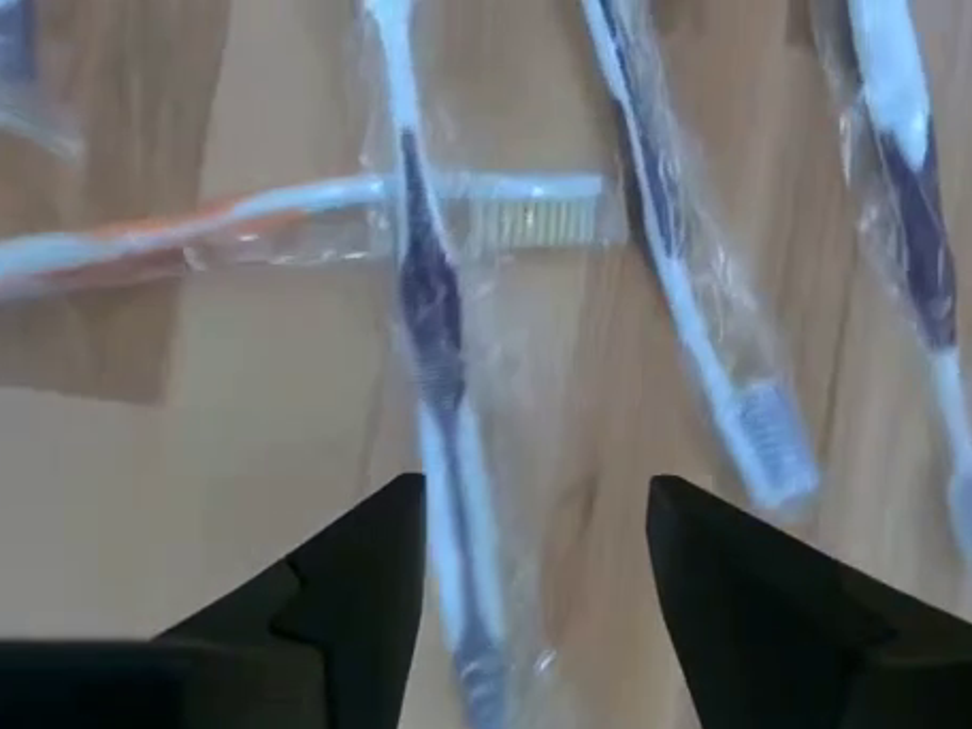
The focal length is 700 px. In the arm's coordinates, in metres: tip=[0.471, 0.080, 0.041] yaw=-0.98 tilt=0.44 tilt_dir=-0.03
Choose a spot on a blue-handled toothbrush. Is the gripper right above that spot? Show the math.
Blue-handled toothbrush: at (438, 363)
Going straight down, the gripper lands at: (468, 466)
Gap right in the image ≈ -0.007 m
Gap up in the image ≈ 0.022 m
Image right, in the arm's axes = (cos(yaw), sin(yaw)) = (cos(-0.98), sin(-0.98)) = (0.557, -0.830)
Image up, in the arm's axes = (-sin(yaw), cos(yaw)) = (0.830, 0.557)
Move = gap right × image right + gap up × image up = -0.007 × (0.557, -0.830) + 0.022 × (0.830, 0.557) = (0.014, 0.018) m
New position = tip + move = (0.471, 0.080) + (0.014, 0.018) = (0.485, 0.098) m
Distance to move = √(0.014² + 0.018²) = 0.023 m
Lined up (within 0.02 m)? 0.023 ≥ 0.02, so no
